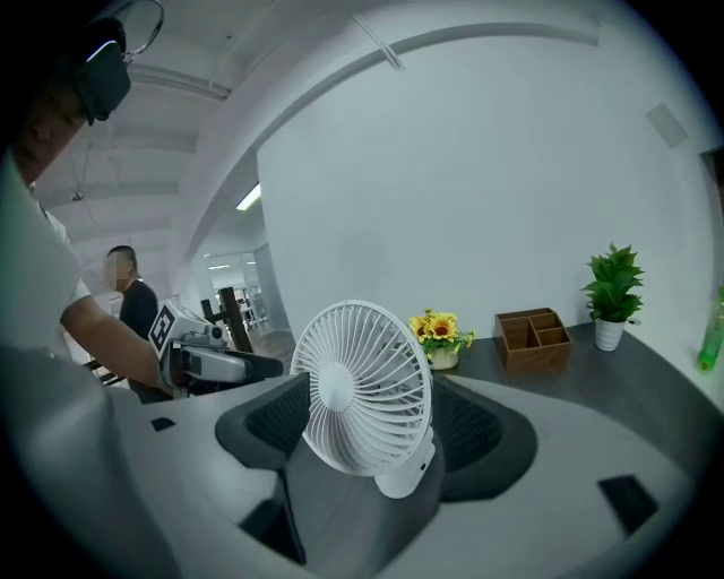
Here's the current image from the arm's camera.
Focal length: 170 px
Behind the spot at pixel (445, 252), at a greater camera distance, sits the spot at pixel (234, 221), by 278.8cm.
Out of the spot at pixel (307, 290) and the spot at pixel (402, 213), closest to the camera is the spot at pixel (402, 213).
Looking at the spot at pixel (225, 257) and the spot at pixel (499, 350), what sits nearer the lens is the spot at pixel (499, 350).
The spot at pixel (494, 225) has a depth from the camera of 45.6cm.
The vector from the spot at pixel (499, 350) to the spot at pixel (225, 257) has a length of 498.2cm.
